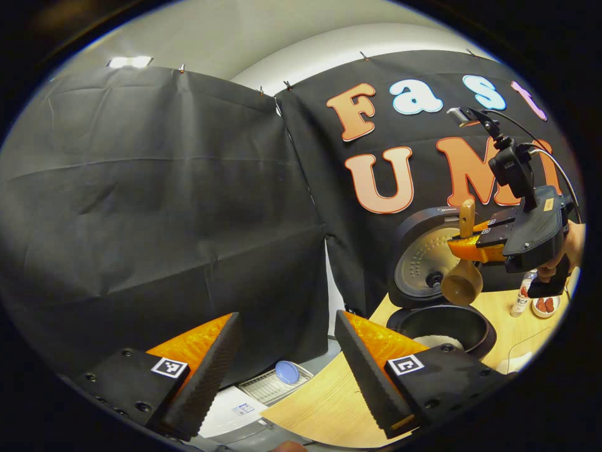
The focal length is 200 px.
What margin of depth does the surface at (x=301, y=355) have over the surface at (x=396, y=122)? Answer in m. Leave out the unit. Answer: 0.364
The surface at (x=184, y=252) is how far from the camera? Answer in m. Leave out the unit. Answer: 0.499
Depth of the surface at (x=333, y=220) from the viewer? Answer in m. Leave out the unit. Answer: 1.100
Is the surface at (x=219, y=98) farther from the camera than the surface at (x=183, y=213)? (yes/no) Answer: yes
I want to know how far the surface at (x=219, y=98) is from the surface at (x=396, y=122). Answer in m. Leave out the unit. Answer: 0.808
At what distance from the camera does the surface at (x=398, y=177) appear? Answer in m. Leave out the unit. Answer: 0.796
